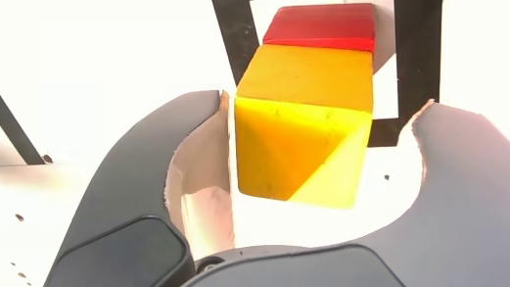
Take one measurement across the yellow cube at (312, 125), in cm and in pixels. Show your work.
True size: about 3.7 cm
Opposite edges: (235, 119), (369, 131)
Size in pixels = sqrt((369 - 235)^2 + (131 - 119)^2) = 135 px
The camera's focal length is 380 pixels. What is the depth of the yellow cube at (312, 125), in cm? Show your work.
Depth = focal length * true size / size in pixels = 380 * 3.7 / 135 = 10.4 cm
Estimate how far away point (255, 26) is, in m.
0.184
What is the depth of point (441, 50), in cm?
16.6
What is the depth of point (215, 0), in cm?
18.2
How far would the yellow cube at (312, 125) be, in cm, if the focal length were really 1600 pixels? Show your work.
Depth = focal length * true size / size in pixels = 1600 * 3.7 / 135 = 43.9 cm
